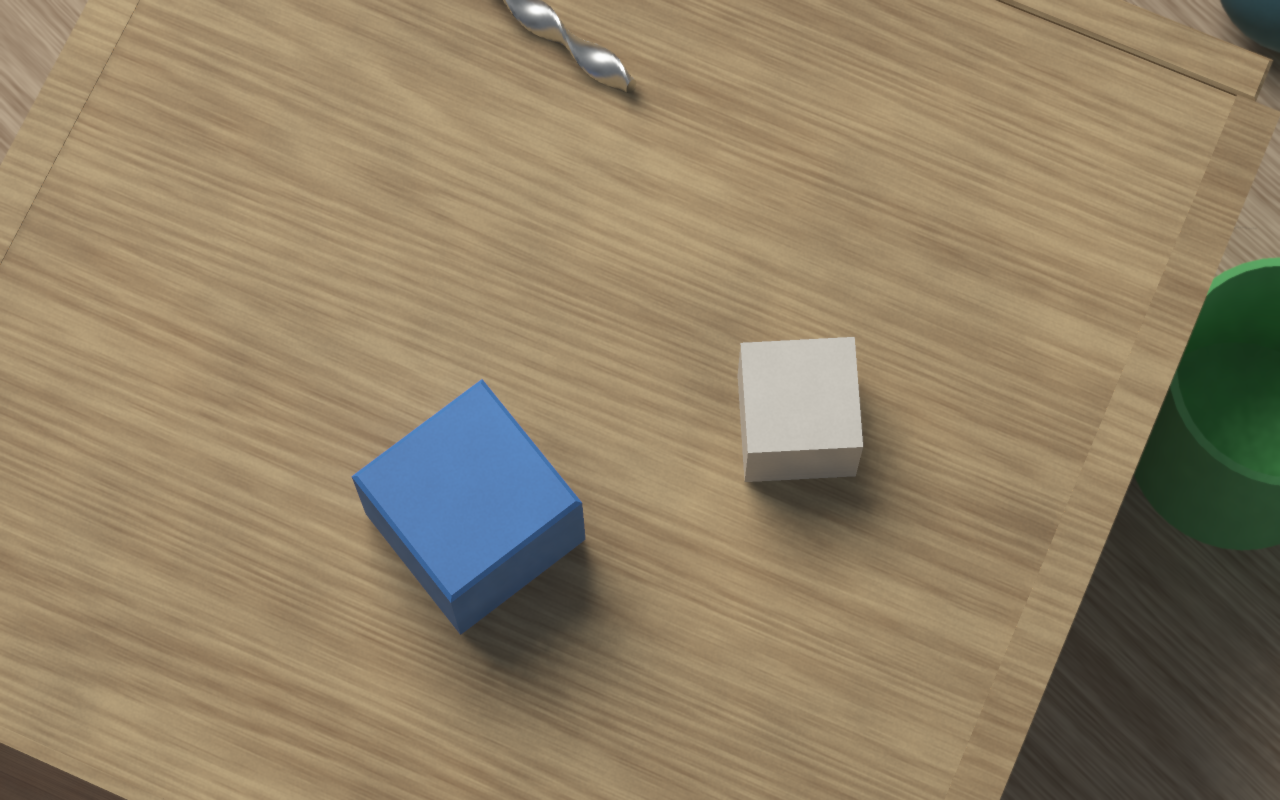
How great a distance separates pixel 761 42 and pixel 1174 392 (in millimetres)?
246

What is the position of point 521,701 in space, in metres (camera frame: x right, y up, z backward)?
(-0.032, -0.080, -0.806)

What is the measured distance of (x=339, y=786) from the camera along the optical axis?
31.49 inches

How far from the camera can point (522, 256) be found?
0.84m

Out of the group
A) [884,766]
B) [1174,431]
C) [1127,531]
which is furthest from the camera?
[1127,531]

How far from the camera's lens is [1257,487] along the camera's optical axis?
3.369 feet

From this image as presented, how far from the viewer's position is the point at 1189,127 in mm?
851

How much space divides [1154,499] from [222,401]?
1.347 feet

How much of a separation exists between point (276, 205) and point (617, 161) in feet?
0.32

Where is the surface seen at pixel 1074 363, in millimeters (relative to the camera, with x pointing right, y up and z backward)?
(119, 10, -832)

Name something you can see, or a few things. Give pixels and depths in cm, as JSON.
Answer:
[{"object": "block", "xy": [471, 506], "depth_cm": 77.7}]

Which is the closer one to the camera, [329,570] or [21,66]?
[329,570]

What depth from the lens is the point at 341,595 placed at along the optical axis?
2.672 ft

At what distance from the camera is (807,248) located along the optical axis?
0.84m

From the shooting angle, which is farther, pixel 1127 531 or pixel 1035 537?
pixel 1127 531

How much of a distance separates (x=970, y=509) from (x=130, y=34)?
272 millimetres

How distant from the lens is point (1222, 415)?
3.669 ft

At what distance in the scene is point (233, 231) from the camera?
843mm
